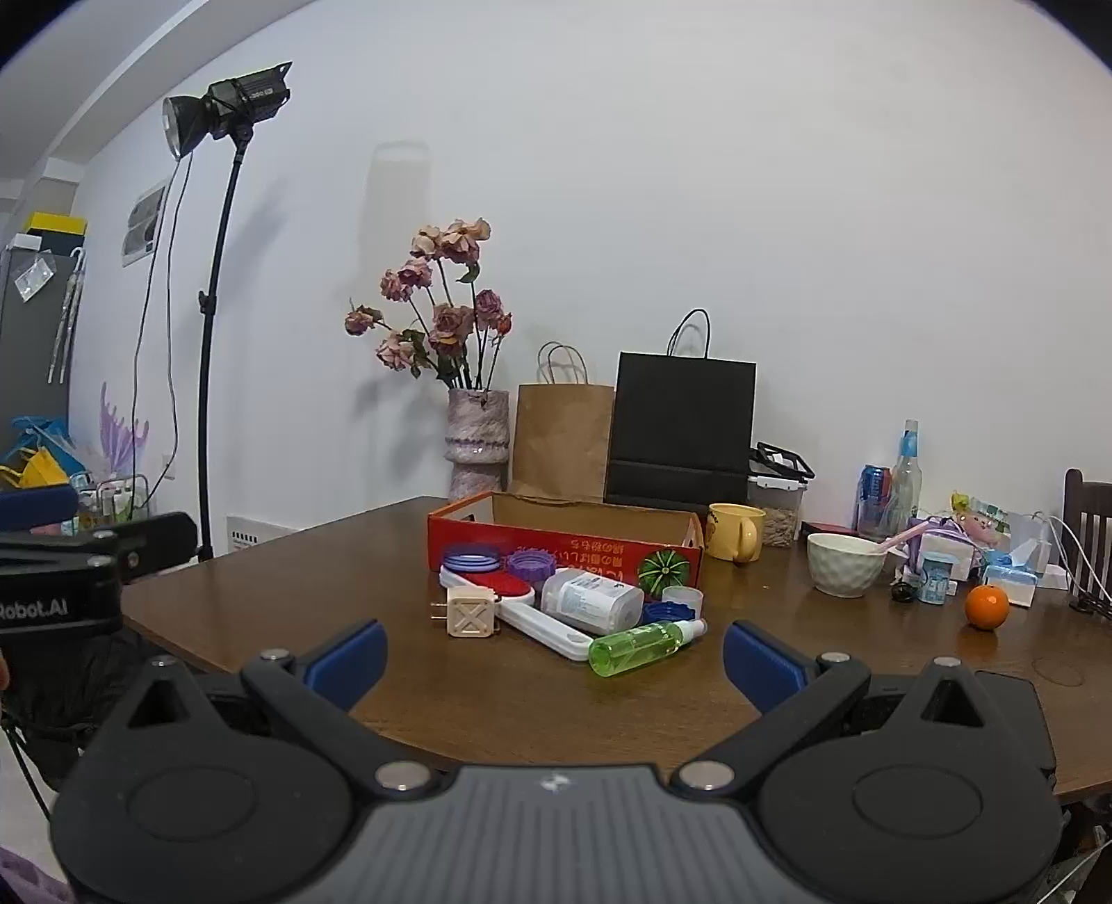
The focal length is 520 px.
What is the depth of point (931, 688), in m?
0.068
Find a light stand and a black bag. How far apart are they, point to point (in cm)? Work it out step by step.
Light stand: pixel (206, 350), depth ≈ 93.2 cm
Black bag: pixel (682, 425), depth ≈ 90.6 cm
Offset in the image plane ≈ 103.0 cm
Depth offset = 93.2 − 90.6 = 2.6 cm
Straight-line distance = √(offset in the image plane² + depth offset²) = √(103.0² + 2.6²) = 103.0 cm
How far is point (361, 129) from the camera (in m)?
1.112
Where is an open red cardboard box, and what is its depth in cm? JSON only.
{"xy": [563, 539], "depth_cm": 59.1}
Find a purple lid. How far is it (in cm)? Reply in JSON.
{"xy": [532, 562], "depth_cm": 56.8}
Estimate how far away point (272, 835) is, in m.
0.040
